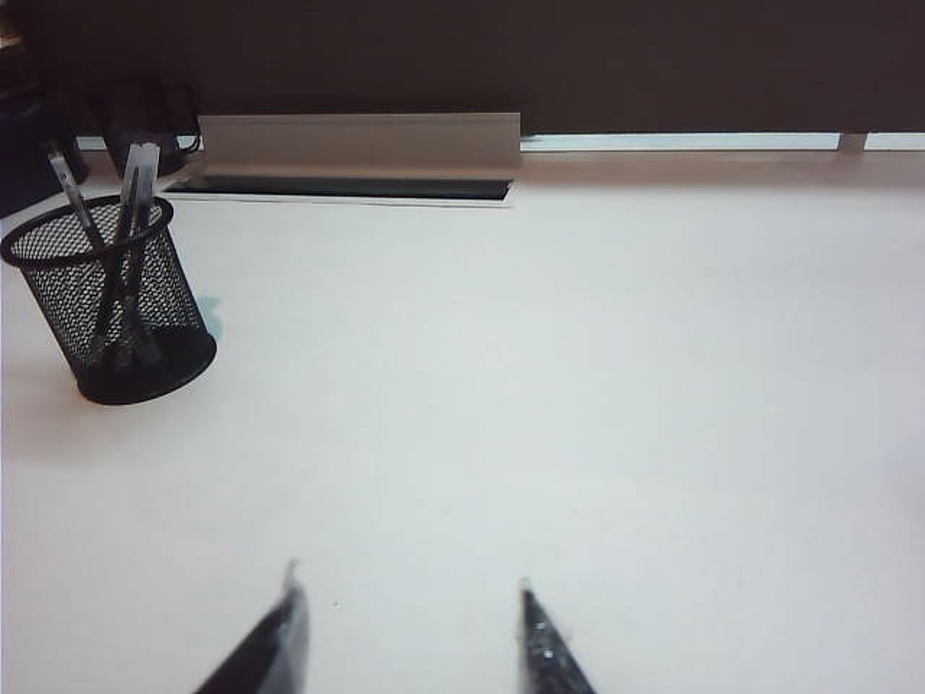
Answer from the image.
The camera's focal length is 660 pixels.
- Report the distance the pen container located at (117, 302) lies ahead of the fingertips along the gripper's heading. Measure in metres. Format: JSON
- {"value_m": 0.257}
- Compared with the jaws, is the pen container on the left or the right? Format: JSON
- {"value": "left"}
